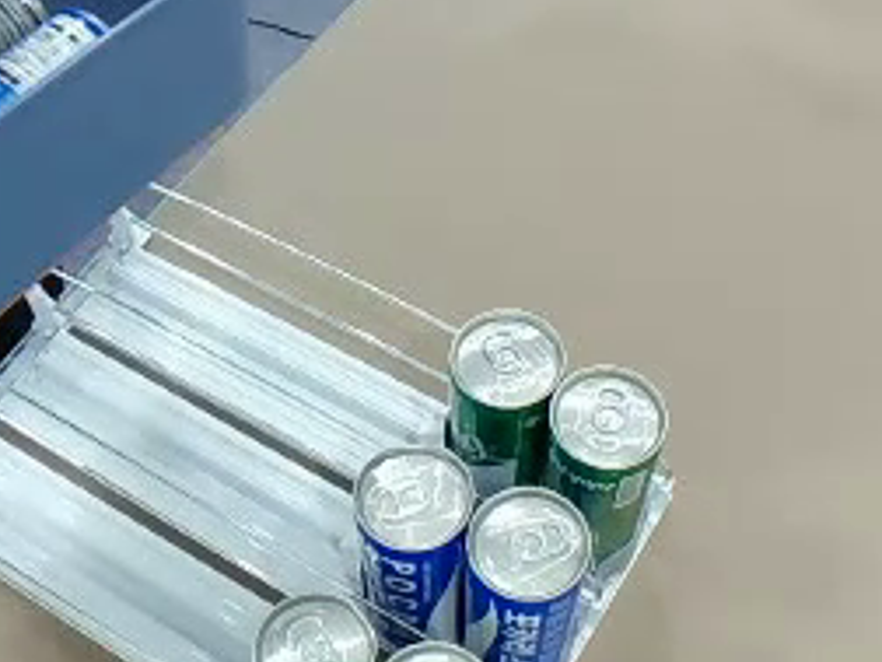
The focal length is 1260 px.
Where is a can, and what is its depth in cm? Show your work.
Pixel: (526, 537)
Opposite edges: (467, 591), (579, 591)
Span in the image = 579 - 467 = 112 px
Physical span ≈ 4.6 cm
Distance = focal length × physical span / span in the image = 1260 × 4.6 / 112 = 51.8 cm
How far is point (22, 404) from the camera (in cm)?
72.6
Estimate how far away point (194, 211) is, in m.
0.789
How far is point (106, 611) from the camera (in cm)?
66.4
